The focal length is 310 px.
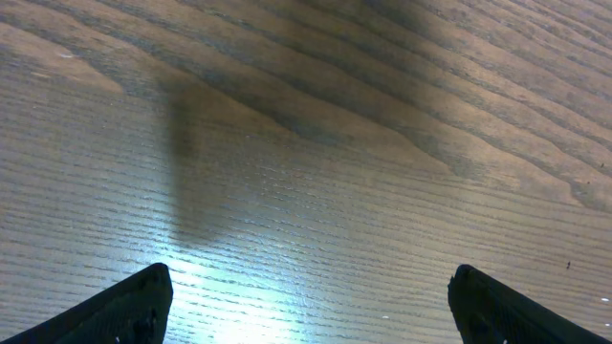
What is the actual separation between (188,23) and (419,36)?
4.30 inches

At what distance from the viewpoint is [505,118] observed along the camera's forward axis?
0.548ft

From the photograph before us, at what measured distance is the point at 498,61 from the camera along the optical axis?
16.3 cm

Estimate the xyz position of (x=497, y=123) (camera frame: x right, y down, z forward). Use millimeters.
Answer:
(103, -26, 167)

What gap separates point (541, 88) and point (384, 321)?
0.154m

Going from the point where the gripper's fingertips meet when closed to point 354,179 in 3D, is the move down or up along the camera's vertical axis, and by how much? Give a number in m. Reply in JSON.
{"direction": "up", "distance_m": 0.030}

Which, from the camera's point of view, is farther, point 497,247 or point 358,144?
point 497,247

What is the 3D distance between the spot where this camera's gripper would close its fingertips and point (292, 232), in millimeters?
59

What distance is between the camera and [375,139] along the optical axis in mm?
156

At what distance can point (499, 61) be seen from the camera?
0.534 ft

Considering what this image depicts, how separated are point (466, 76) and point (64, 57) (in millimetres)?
187

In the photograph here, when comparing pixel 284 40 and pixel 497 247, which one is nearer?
pixel 284 40

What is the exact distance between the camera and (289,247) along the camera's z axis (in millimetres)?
154

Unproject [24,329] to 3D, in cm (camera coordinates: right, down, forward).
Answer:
(-12.6, 7.0, 13.7)

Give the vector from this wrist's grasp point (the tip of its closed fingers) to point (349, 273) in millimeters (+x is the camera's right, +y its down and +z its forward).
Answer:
(22, 19, 66)

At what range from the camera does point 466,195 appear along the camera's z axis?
168 millimetres

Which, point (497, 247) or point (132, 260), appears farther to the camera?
point (497, 247)

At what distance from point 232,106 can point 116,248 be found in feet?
0.275

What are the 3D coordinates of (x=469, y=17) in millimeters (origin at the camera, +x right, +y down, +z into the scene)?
(83, -79, 157)

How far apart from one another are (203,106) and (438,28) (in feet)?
0.399

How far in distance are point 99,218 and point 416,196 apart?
15.2cm

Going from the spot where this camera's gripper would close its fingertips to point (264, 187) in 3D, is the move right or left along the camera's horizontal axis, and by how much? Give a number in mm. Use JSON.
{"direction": "left", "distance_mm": 20}

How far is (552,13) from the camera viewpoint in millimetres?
165

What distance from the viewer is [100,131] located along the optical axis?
0.134 meters

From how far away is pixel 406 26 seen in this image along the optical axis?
0.152 meters
